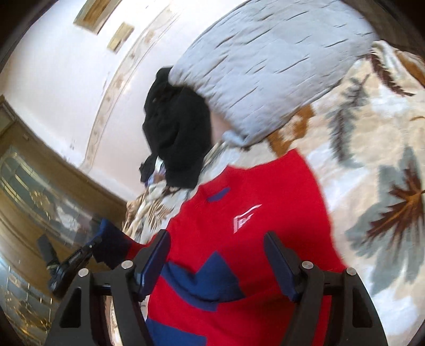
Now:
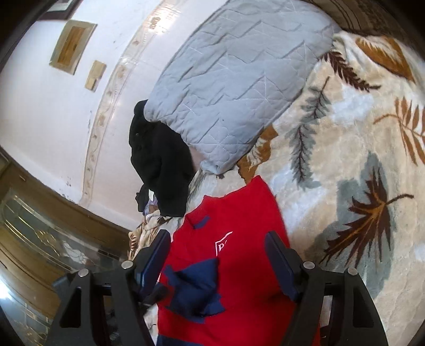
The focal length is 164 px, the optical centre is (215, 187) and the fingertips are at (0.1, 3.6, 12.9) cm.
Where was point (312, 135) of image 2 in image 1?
[352, 120]
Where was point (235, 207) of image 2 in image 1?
[265, 180]
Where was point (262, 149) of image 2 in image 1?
[298, 126]
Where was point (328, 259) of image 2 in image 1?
[371, 241]
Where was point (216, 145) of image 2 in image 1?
[249, 113]
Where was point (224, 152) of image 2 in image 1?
[257, 122]
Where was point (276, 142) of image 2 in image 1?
[314, 121]
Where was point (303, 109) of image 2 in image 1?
[343, 96]
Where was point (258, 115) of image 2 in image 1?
[298, 93]
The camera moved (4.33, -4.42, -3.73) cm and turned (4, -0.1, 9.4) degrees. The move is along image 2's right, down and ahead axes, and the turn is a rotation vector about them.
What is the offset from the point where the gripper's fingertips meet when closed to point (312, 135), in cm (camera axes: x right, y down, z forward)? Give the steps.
In image 1: (352, 120)
Lens distortion: too large to triangulate
Depth ≈ 21.6 cm
Right of the camera ≈ 15.3 cm
Down from the camera ≈ -8.3 cm
Offset = (right, down, depth) - fingertips = (15.3, -8.3, 21.6) - (0.1, 3.6, 12.9) = (15.2, -11.9, 8.7) cm
Between the fingers? no
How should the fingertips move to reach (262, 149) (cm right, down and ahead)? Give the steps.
In image 1: (298, 126)
Lens distortion: too large to triangulate
Depth ≈ 30.6 cm
Right of the camera ≈ 9.2 cm
Down from the camera ≈ -7.4 cm
Offset = (right, down, depth) - fingertips = (9.2, -7.4, 30.6) - (0.1, 3.6, 12.9) = (9.1, -11.0, 17.7) cm
Between the fingers? no
